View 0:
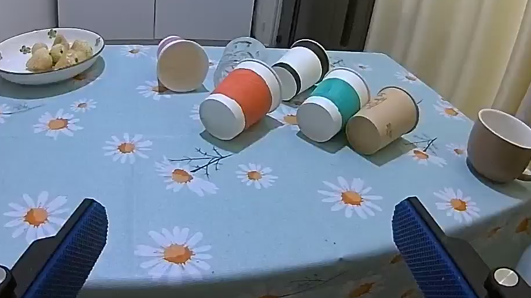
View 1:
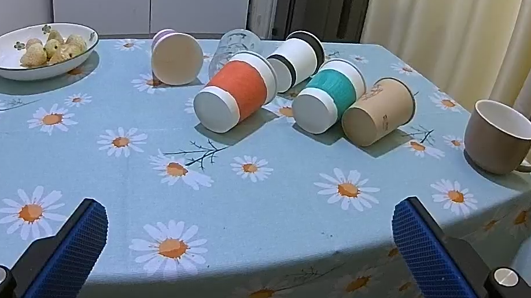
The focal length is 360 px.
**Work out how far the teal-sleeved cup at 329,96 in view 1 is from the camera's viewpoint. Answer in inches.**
The depth is 16.4 inches.

